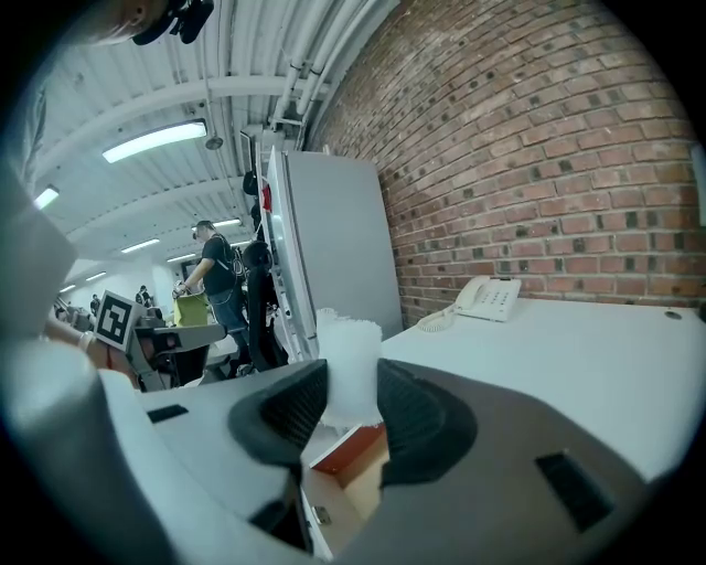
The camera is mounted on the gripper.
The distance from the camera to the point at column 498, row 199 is 43.4 cm.
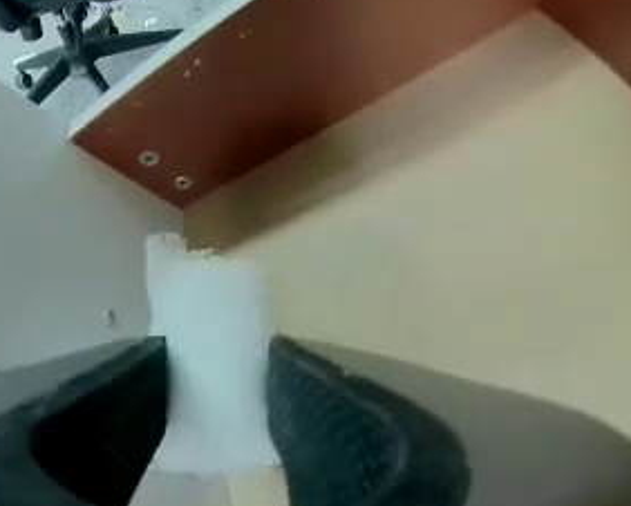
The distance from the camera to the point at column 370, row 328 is 17.1 cm.
